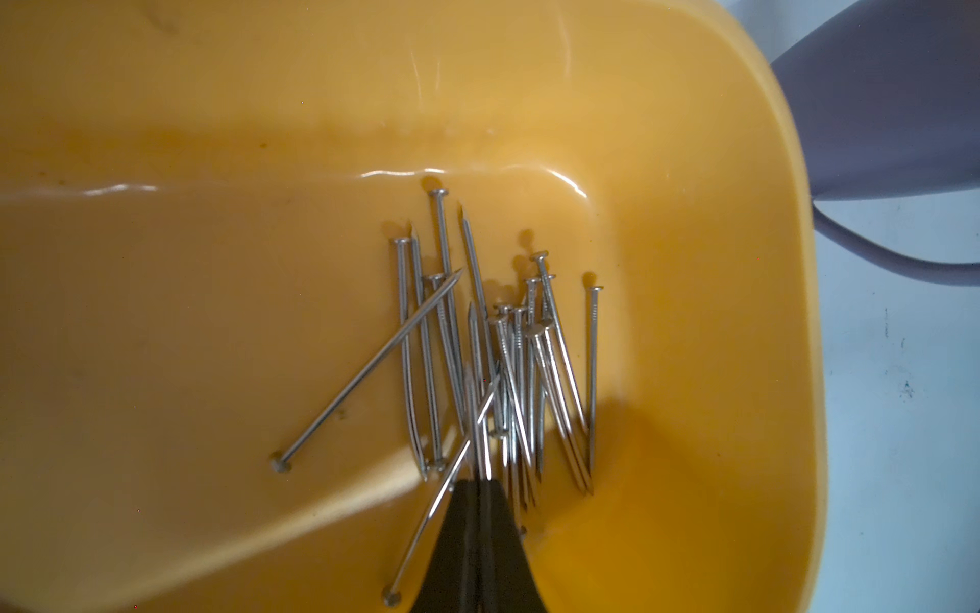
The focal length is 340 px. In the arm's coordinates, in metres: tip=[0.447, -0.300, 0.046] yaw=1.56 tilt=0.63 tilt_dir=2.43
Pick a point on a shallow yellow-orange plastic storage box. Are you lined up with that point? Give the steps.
Shallow yellow-orange plastic storage box: pixel (226, 143)
Going straight down, the gripper lands at: (455, 458)
Gap right in the picture: about -0.062 m
Gap up in the picture: about 0.086 m
Picture right, in the arm's axes = (cos(yaw), sin(yaw)) = (cos(1.56), sin(1.56)) = (0.011, 1.000)
Picture up, in the arm's axes = (-sin(yaw), cos(yaw)) = (-1.000, 0.011)
Move = gap right * picture right + gap up * picture up = -0.062 * (0.011, 1.000) + 0.086 * (-1.000, 0.011) = (-0.087, -0.061) m
Goal = tip + move = (0.447, -0.300) + (-0.087, -0.061) = (0.360, -0.361) m
Length of the move = sqrt((-0.087)^2 + (-0.061)^2) = 0.106 m
Lined up (within 0.02 m)? 0.106 >= 0.02, so no
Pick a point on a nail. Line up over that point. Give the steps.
Nail: pixel (280, 458)
Going straight down, the gripper lands at: (455, 458)
Gap right in the picture: about -0.051 m
Gap up in the picture: about 0.008 m
Picture right, in the arm's axes = (cos(yaw), sin(yaw)) = (cos(1.56), sin(1.56)) = (0.011, 1.000)
Picture up, in the arm's axes = (-sin(yaw), cos(yaw)) = (-1.000, 0.011)
Move = gap right * picture right + gap up * picture up = -0.051 * (0.011, 1.000) + 0.008 * (-1.000, 0.011) = (-0.009, -0.051) m
Goal = tip + move = (0.447, -0.300) + (-0.009, -0.051) = (0.438, -0.351) m
Length of the move = sqrt((-0.009)^2 + (-0.051)^2) = 0.052 m
Lined up before the move (within 0.02 m)? 0.052 >= 0.02, so no
